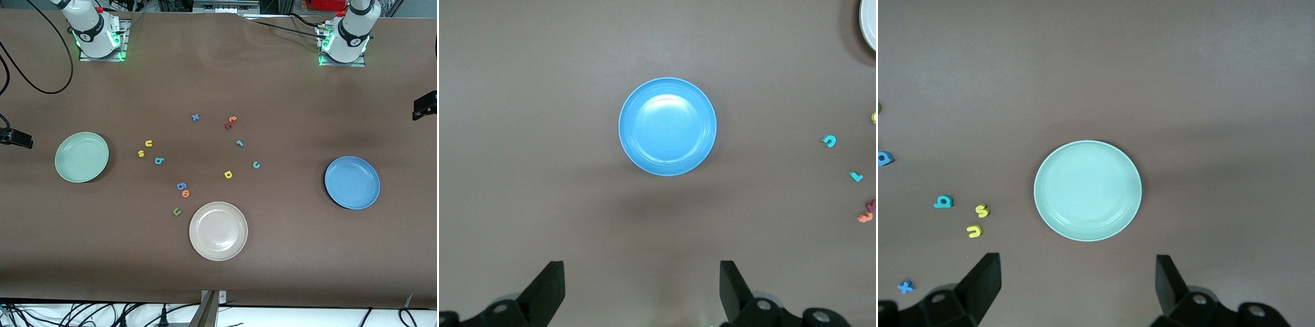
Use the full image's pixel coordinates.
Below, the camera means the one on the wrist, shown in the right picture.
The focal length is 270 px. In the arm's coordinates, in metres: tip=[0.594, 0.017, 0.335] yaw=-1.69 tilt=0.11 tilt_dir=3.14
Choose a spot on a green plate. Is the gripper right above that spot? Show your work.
Green plate: at (1088, 191)
Going straight down, the gripper lands at: (1088, 156)
Gap right in the image ~ 0.000 m
Gap up in the image ~ -0.072 m
Image right, in the arm's axes = (cos(yaw), sin(yaw)) = (cos(-1.69), sin(-1.69)) = (-0.119, -0.993)
Image up, in the arm's axes = (-sin(yaw), cos(yaw)) = (0.993, -0.119)
Move = gap right * image right + gap up * image up = 0.000 * (-0.119, -0.993) + (-0.072) * (0.993, -0.119) = (-0.071, 0.009) m
New position = tip + move = (0.594, 0.017) + (-0.071, 0.009) = (0.523, 0.026) m
Length of the move = sqrt((-0.071)**2 + 0.009**2) = 0.072 m
Lined up (within 0.02 m)? 0.072 >= 0.02, so no
